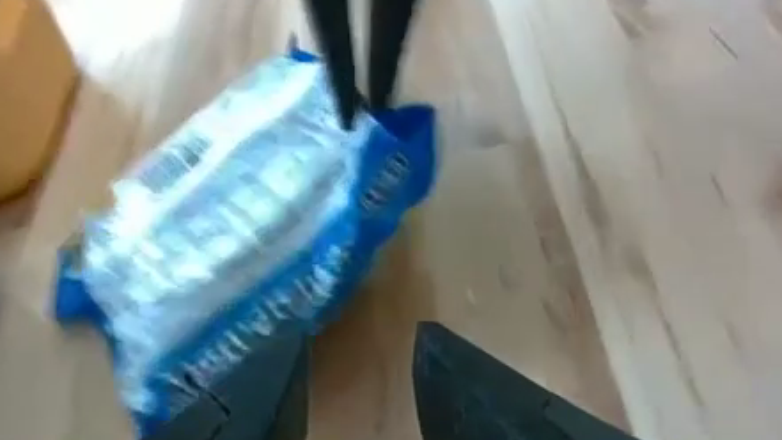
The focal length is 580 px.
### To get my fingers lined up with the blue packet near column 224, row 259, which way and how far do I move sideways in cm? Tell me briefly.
About 3.6 centimeters left.

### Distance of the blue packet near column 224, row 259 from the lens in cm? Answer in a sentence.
The camera is 16.2 centimeters from the blue packet near column 224, row 259.

